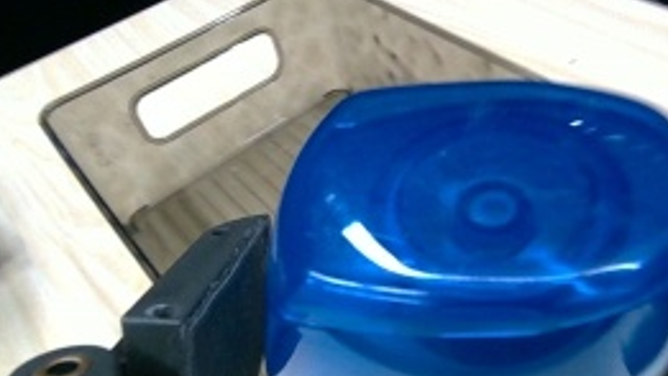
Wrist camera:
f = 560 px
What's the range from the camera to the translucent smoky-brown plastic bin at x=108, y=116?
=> 0.278 m
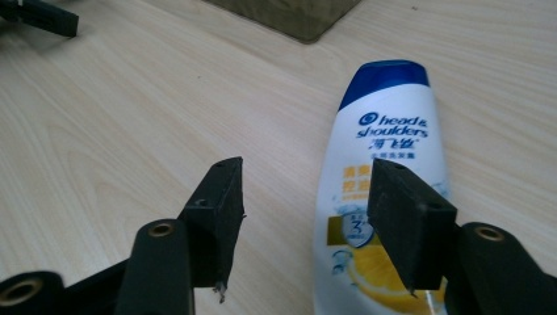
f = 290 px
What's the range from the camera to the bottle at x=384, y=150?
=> 0.132 m
